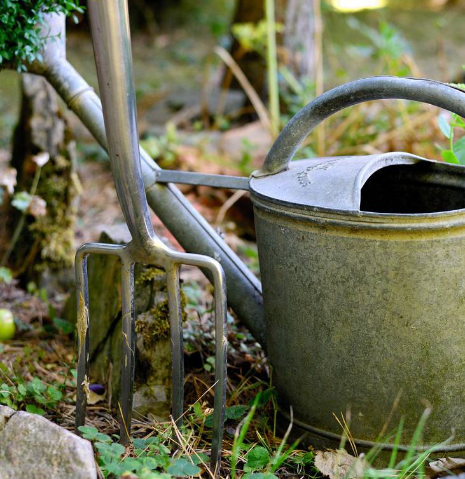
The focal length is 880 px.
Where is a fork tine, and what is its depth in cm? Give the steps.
Location: (218, 346)
Opposite edges: (208, 256), (218, 472)
Size in pixels = sqrt((218 - 208)^2 + (472 - 256)^2) = 216 px
Actual size ≈ 26.4 cm
Distance from the camera = focal length * actual size / size in pixels = 880 * 26.4 / 216 = 107.6 cm
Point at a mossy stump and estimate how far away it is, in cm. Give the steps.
Location: (144, 329)
Opposite edges: (104, 232), (157, 418)
Size in pixels = sqrt((157 - 104)^2 + (418 - 232)^2) = 193 px
Actual size ≈ 28.3 cm
Distance from the camera = focal length * actual size / size in pixels = 880 * 28.3 / 193 = 129.0 cm
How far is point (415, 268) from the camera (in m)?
1.038
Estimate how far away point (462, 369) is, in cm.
108.4
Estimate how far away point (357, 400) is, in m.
1.103
